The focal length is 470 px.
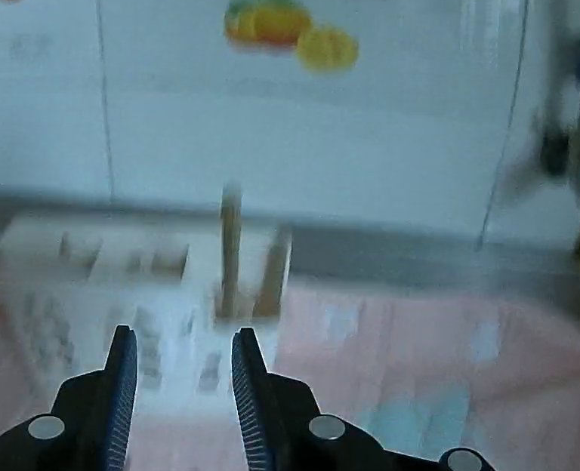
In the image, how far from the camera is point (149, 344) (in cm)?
28.2

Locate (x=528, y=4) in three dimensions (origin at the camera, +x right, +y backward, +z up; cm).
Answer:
(19.4, -29.3, 16.9)

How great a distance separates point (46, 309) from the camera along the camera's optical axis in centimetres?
26.7

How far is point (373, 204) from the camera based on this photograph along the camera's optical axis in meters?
0.385

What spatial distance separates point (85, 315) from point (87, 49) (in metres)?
0.211

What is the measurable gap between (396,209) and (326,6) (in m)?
0.172

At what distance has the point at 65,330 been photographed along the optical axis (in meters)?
0.276

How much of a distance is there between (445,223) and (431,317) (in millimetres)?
80

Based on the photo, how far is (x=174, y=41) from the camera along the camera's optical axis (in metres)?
0.321

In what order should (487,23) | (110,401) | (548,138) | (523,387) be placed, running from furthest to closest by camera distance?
(523,387)
(548,138)
(487,23)
(110,401)

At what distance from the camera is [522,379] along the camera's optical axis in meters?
0.392

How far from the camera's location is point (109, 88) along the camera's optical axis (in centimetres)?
34.1

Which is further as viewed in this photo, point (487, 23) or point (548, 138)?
point (548, 138)

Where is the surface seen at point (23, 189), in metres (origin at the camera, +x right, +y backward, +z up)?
(-0.253, -0.391, 0.045)

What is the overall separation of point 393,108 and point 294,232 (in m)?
0.131

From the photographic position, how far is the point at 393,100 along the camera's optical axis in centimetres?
33.9

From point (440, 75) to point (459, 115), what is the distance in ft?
0.118

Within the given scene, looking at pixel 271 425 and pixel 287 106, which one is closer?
pixel 271 425

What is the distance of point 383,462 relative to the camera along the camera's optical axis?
0.079 metres

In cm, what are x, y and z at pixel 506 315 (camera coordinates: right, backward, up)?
(20.2, -39.1, -7.1)

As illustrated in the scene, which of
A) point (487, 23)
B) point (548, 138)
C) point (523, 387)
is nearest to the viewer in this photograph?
point (487, 23)

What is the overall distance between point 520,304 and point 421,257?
0.112 meters

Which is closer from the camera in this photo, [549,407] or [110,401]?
[110,401]
